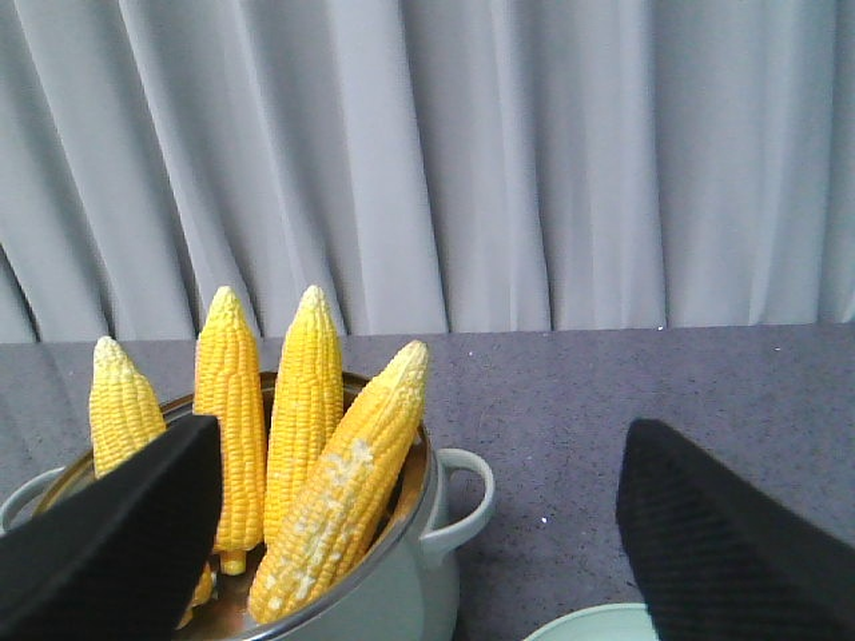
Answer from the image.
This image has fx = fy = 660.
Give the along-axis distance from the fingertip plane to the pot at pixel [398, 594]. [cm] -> The along-axis distance from the fingertips to the pot at pixel [398, 594] works out to 16.0cm.
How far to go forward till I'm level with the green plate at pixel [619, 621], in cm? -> In the gripper's forward direction, the gap from the tips to the green plate at pixel [619, 621] measures 20.1cm.
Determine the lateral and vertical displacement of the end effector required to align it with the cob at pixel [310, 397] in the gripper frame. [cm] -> The alignment correction needed for the cob at pixel [310, 397] in the tool frame is 7.0cm left and 14.3cm down.
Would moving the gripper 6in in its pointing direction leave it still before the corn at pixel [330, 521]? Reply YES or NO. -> YES
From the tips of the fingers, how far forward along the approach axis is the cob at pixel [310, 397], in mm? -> The forward distance from the fingertips along the gripper's axis to the cob at pixel [310, 397] is 288mm.
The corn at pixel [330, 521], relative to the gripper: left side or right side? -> To bring the tool in line with the corn at pixel [330, 521], nudge it left.
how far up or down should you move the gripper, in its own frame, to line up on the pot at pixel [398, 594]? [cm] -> In the gripper's own frame, the vertical correction needed to align with the pot at pixel [398, 594] is 18.5cm down.
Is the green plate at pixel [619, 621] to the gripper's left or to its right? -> With the gripper as reference, the green plate at pixel [619, 621] sits to the right.
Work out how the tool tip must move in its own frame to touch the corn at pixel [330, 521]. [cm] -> Measured from the fingertips in the gripper's own frame, the corn at pixel [330, 521] lies 4.8cm left, 17.3cm down and 20.1cm forward.
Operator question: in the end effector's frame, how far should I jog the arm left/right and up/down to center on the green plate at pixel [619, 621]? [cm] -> To line the gripper up with the green plate at pixel [619, 621] in its own frame, it should move 12.0cm right and 24.7cm down.
